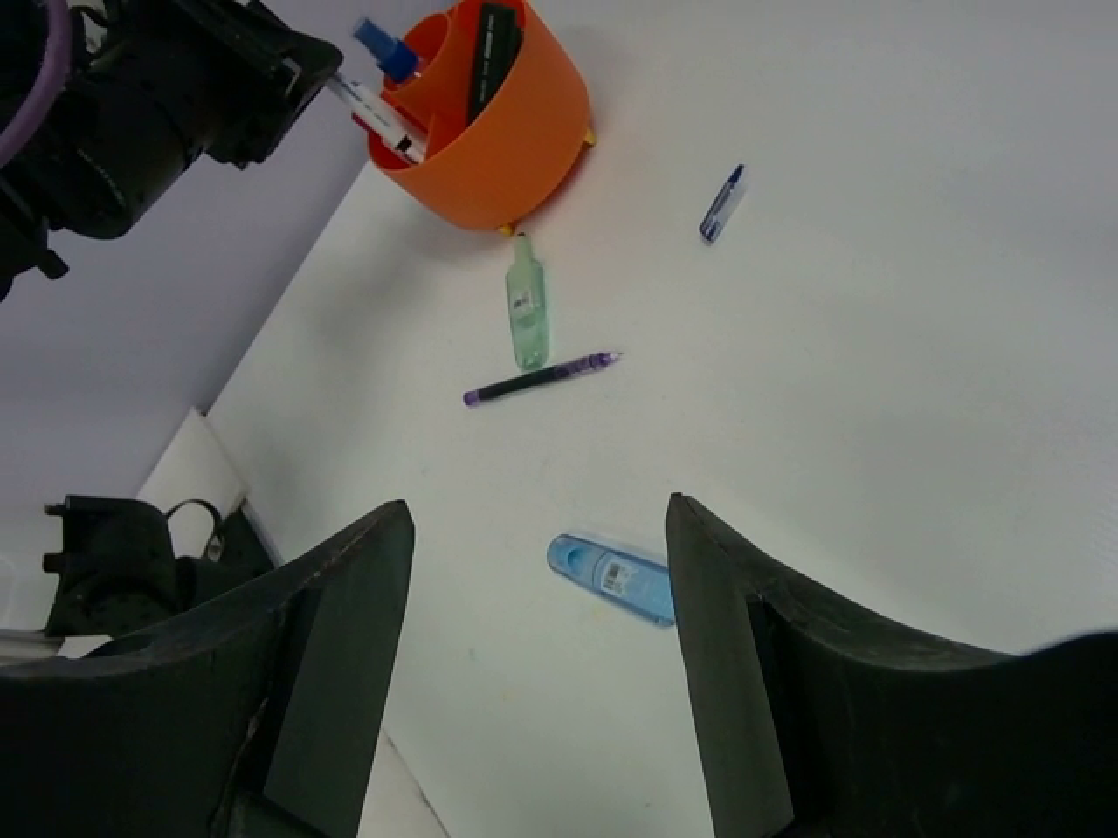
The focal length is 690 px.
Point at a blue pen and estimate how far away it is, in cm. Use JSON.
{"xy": [731, 192], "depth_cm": 40.1}
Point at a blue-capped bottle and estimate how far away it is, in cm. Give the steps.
Pixel: (634, 583)
Edges: (604, 598), (626, 554)
Apparent size = √((626 − 604)² + (598 − 554)²) = 49 px
Real size ≈ 2.4 cm
Depth = focal length × real size / apparent size = 690 × 2.4 / 49 = 33.8 cm
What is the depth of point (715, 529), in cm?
12.0
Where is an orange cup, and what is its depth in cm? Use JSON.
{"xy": [491, 170], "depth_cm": 44.5}
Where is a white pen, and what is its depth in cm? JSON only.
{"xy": [371, 109], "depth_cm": 47.3}
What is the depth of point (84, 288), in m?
0.62
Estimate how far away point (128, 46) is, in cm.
32.4
